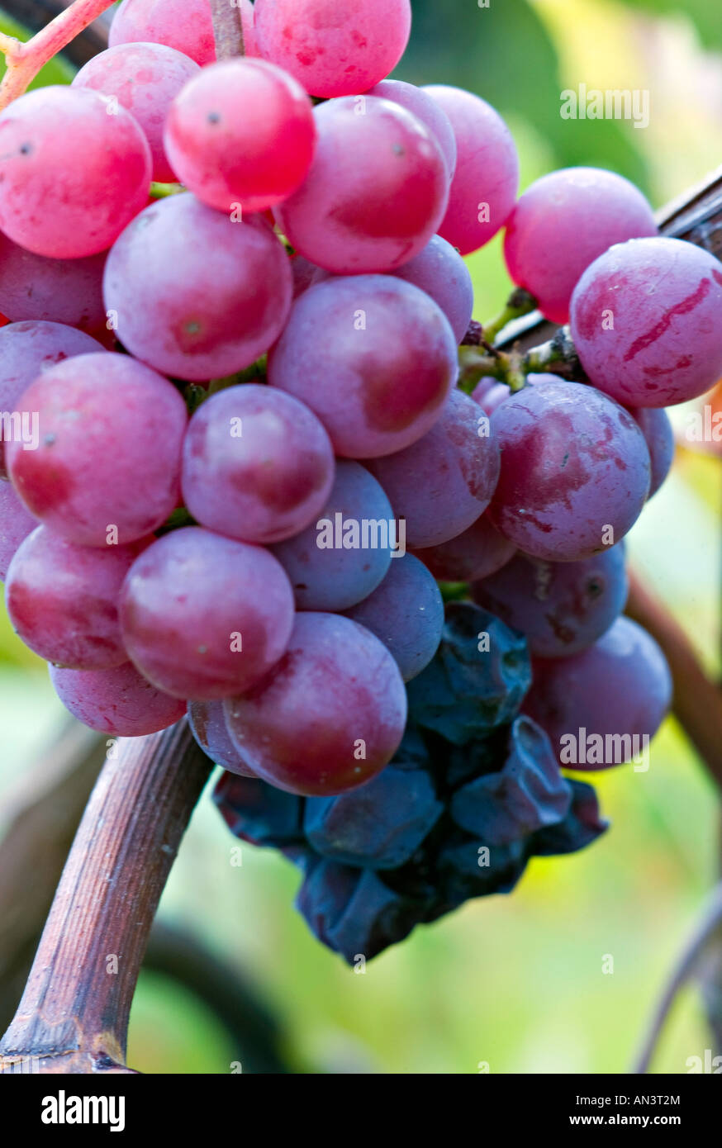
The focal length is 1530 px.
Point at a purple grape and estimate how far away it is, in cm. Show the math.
Location: (368, 361)
Opposite edges: (301, 296), (432, 424)
Size in the image = sqrt((432 - 301)**2 + (424 - 296)**2) = 183 px
Real size ~ 1.9 cm
Distance from the camera = focal length * real size / size in the image = 1530 * 1.9 / 183 = 15.9 cm
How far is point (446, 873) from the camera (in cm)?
22.6
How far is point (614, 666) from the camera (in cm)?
23.0
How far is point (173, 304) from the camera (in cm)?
15.4
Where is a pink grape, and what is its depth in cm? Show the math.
Location: (101, 450)
Opposite edges: (90, 544), (111, 352)
Size in the image = sqrt((111 - 90)**2 + (544 - 352)**2) = 193 px
Real size ~ 2.0 cm
Distance from the camera = focal length * real size / size in the image = 1530 * 2.0 / 193 = 15.9 cm
